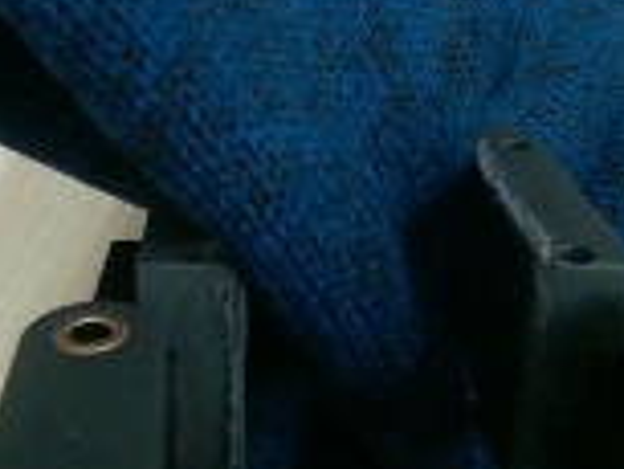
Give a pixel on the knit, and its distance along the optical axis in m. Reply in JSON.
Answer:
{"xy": [365, 157], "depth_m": 0.089}

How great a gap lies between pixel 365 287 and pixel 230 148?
0.061ft

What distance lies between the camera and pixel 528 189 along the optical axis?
0.286 feet

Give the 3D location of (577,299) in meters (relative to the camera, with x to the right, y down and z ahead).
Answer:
(0.022, 0.005, 0.077)

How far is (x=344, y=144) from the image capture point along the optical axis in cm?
8.7

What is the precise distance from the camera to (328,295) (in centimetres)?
8.3

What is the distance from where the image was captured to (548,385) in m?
0.080

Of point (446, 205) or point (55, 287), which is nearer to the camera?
point (446, 205)

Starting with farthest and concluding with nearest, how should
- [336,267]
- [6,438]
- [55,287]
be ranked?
[55,287] → [336,267] → [6,438]

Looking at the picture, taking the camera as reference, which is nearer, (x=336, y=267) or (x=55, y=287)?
(x=336, y=267)

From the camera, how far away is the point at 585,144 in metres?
0.137

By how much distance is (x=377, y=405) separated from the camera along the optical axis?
0.291 feet

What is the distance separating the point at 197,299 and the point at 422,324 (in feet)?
0.082

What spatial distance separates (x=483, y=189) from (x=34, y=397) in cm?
4.9

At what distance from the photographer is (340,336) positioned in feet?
0.280

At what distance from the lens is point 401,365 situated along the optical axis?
0.089 m

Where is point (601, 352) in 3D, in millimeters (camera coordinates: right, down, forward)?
(25, 10, 79)
